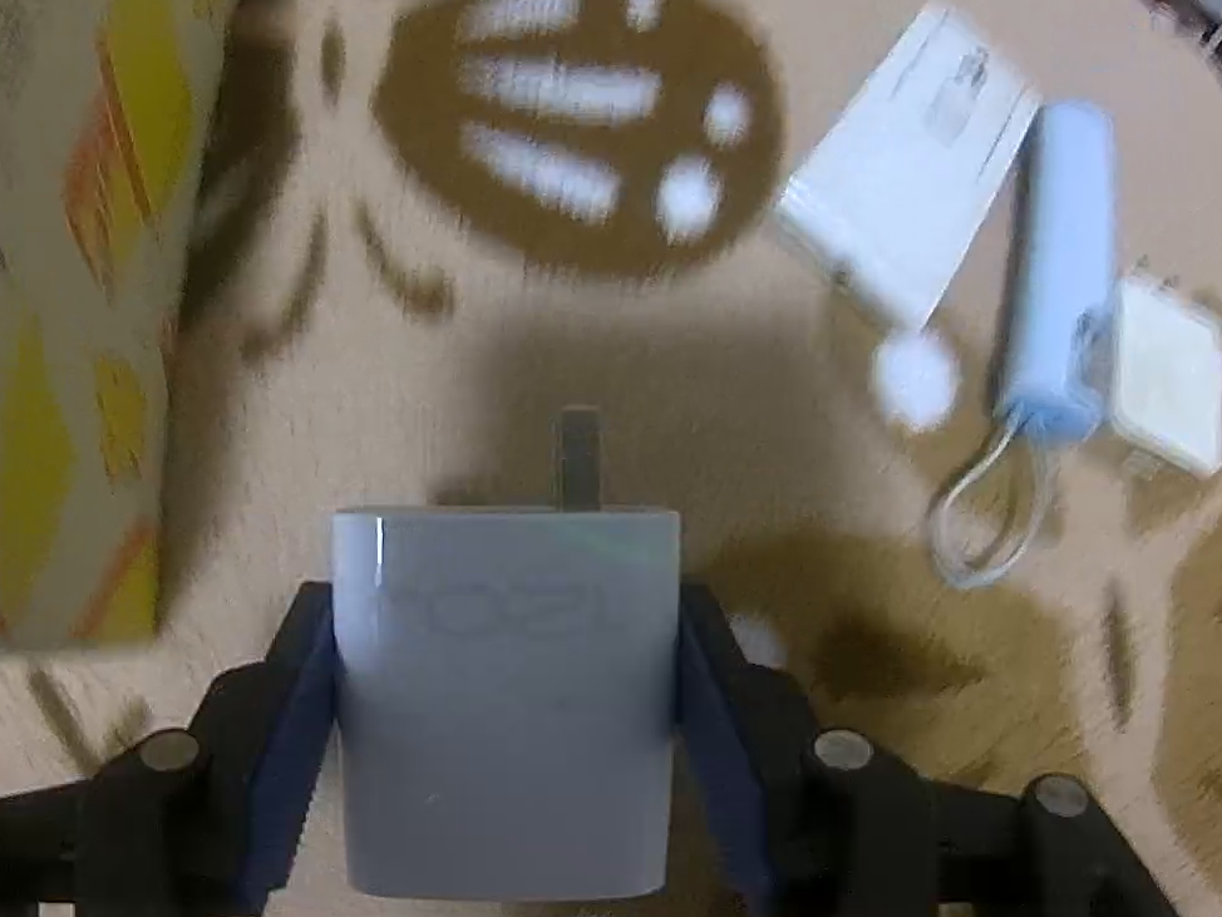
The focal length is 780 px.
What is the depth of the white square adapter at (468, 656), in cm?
11.0
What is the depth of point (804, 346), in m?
0.188
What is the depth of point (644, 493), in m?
0.179
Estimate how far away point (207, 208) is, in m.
0.205
